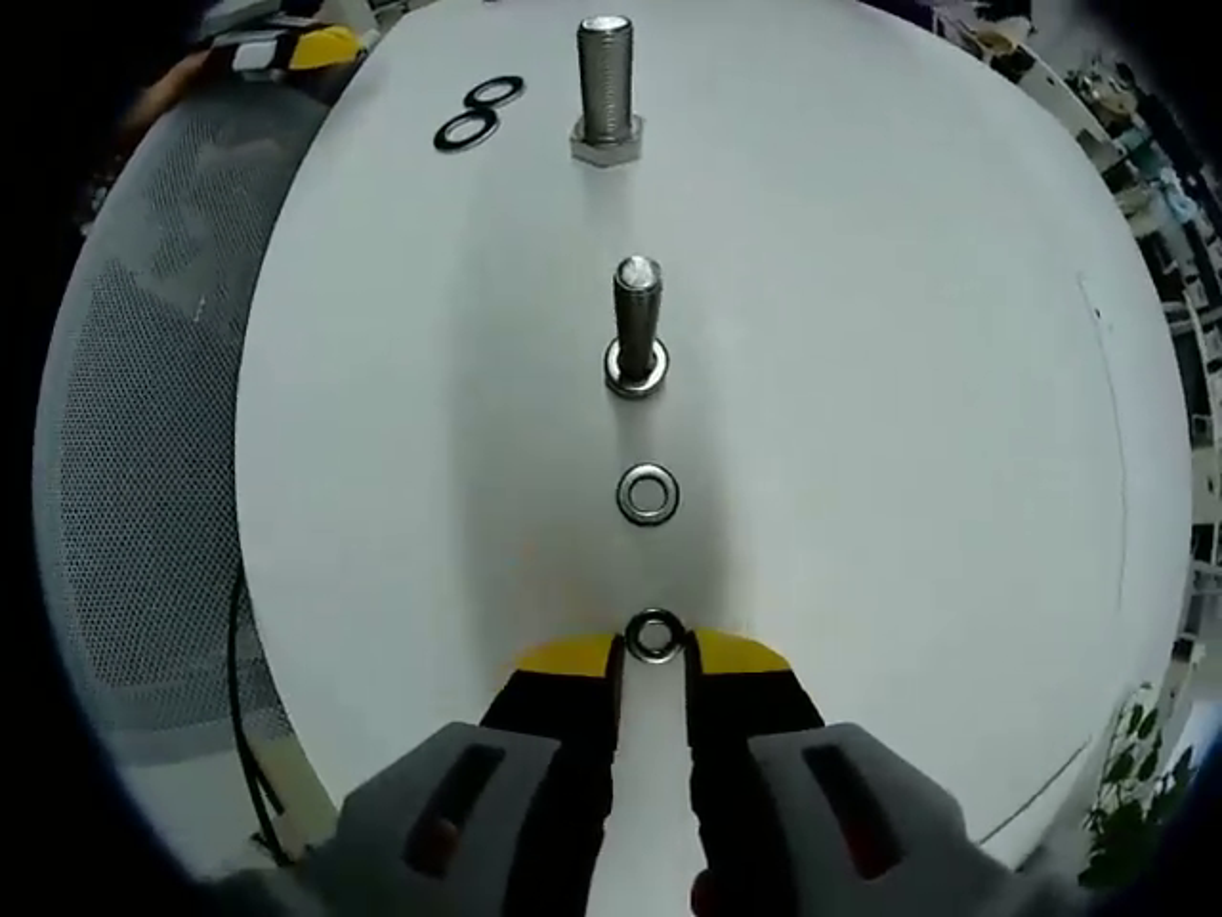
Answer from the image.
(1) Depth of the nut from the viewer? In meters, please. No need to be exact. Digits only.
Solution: 0.13
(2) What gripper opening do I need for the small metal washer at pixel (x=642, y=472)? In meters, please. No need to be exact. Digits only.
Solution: 0.02
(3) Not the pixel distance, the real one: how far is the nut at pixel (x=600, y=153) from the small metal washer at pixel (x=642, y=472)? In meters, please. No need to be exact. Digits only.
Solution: 0.13
